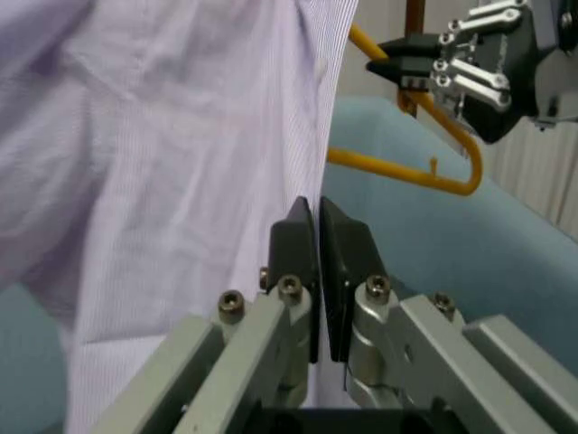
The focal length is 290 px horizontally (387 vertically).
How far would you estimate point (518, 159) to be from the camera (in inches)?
36.46

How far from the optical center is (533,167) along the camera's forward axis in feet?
2.94

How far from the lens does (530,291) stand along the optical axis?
440 millimetres

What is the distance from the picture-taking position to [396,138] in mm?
698

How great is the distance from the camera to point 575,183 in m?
0.82

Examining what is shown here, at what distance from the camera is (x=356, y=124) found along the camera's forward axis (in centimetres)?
77.5
